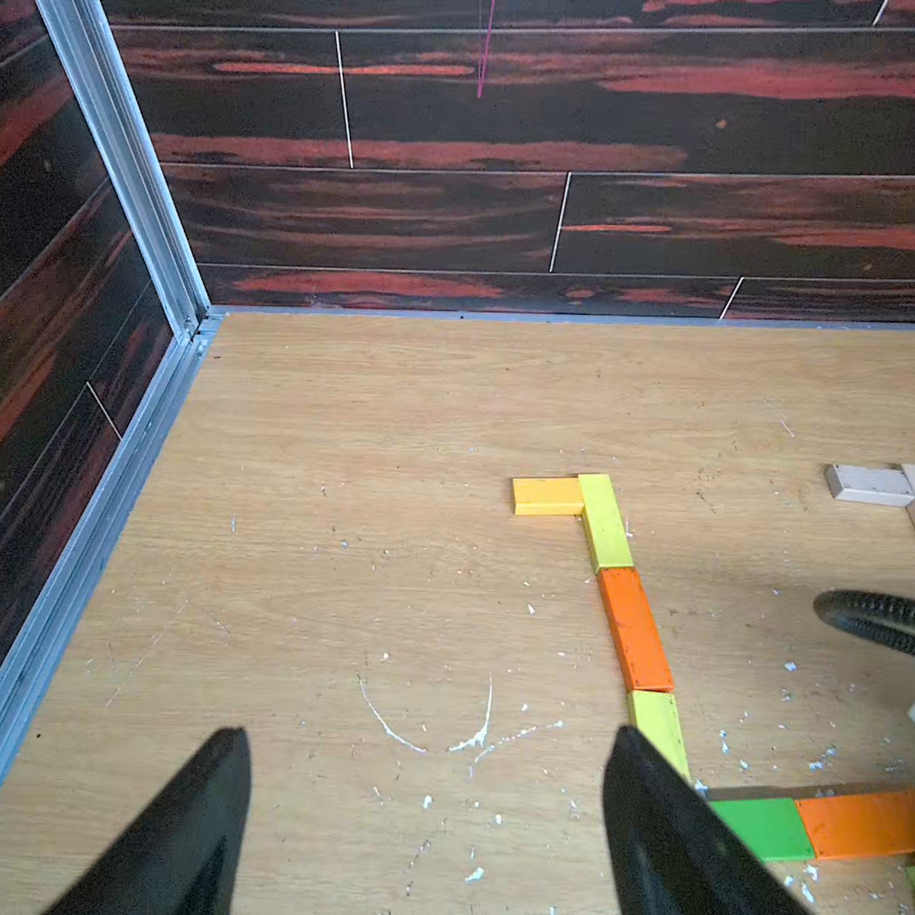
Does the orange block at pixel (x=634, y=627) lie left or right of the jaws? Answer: right
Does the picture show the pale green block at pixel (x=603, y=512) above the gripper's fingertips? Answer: Yes
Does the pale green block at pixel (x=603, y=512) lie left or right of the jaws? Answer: right
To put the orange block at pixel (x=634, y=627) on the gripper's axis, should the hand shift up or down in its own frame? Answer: down
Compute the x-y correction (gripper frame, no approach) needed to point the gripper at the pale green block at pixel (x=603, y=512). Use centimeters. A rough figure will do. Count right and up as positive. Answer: 16, -15
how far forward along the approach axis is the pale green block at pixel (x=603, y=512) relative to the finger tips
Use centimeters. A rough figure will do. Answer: 31
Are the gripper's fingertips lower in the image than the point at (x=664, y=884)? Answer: No
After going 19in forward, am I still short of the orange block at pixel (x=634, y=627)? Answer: No
